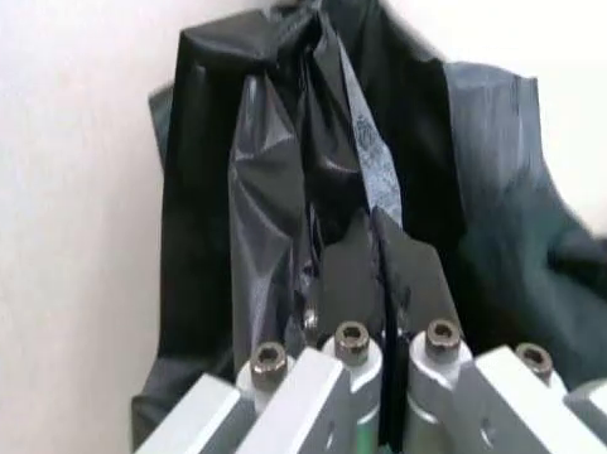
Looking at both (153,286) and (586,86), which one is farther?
(586,86)

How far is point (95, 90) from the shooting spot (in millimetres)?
297

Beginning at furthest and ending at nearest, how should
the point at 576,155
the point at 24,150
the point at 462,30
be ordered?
the point at 576,155
the point at 462,30
the point at 24,150

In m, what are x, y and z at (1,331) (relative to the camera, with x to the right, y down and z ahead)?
(-0.219, 0.057, 0.311)

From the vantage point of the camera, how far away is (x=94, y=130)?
0.303 meters

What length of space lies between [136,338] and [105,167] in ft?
0.362

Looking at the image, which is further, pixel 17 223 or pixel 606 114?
pixel 606 114

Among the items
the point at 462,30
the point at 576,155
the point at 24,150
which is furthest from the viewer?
the point at 576,155

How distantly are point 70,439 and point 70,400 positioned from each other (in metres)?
0.028

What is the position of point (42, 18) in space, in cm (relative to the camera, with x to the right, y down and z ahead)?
(-16.8, -10.1, 27.7)

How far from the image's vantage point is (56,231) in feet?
1.014

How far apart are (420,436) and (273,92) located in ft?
0.381

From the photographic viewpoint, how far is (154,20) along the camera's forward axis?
0.300 m

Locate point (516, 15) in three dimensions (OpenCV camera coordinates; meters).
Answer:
(0.230, -0.170, 0.421)

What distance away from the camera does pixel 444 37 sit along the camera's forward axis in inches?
15.50

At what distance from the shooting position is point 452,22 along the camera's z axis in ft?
1.290

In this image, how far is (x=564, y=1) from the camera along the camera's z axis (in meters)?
0.442

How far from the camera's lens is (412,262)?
4.51 inches

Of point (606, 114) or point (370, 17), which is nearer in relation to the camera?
point (370, 17)

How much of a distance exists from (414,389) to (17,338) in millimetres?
331

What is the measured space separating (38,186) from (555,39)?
20.53 inches

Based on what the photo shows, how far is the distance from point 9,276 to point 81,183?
0.070m

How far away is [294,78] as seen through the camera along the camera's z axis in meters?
0.173
